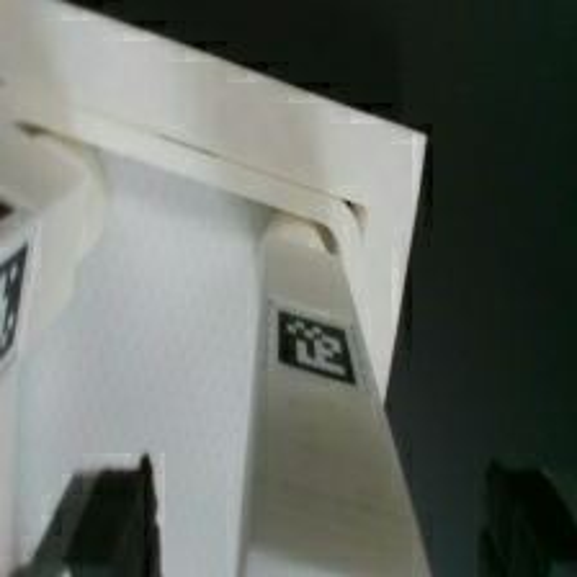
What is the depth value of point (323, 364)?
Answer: Approx. 4.1 in.
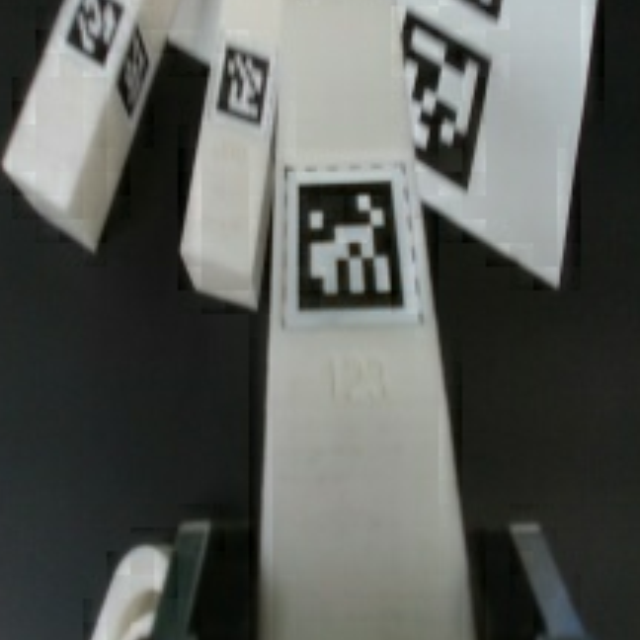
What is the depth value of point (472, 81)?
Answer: Approx. 9.7 in.
